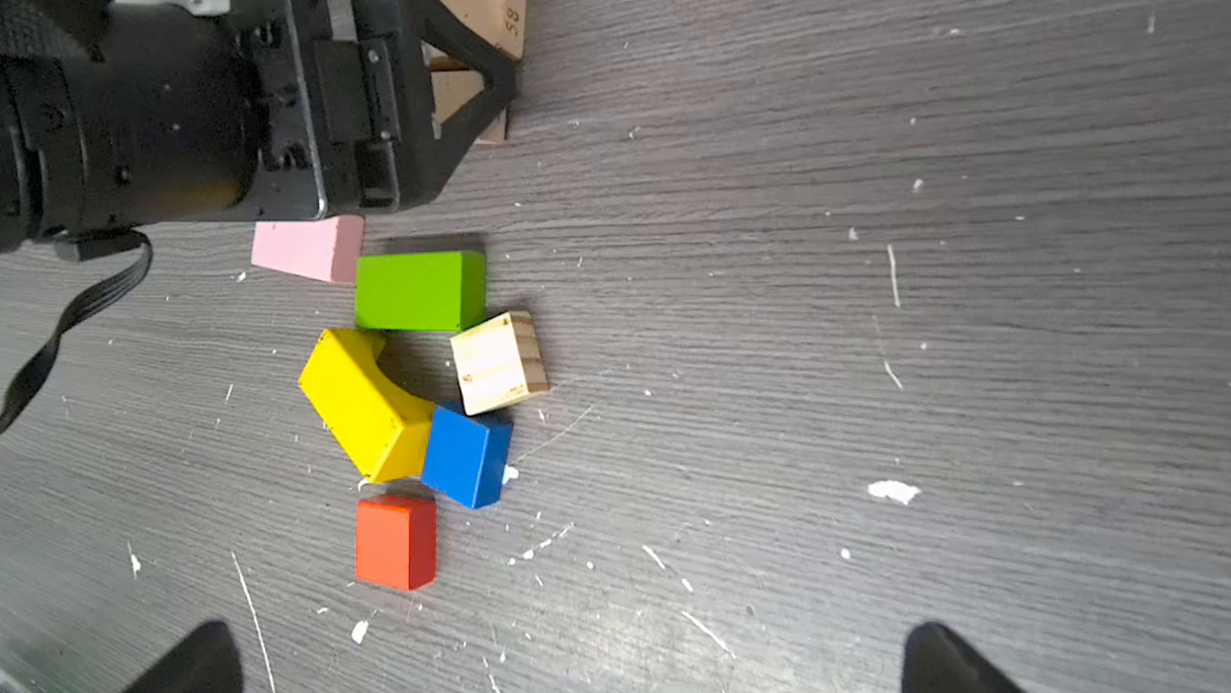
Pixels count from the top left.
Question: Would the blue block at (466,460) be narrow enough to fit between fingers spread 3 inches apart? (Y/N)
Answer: Y

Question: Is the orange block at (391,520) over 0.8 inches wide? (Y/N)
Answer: Y

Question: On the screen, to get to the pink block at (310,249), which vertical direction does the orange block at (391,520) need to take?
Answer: up

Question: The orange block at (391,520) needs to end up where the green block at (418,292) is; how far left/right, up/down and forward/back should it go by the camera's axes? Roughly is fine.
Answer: right by 0 inches / up by 3 inches / forward by 0 inches

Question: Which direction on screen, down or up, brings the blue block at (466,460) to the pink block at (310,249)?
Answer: up

